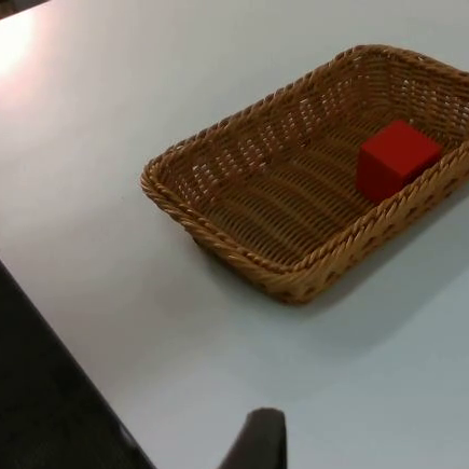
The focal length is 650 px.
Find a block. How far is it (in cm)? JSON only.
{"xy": [399, 153], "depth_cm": 51.7}
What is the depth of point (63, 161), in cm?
64.1
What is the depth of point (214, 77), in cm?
73.3
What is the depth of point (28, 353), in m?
1.377
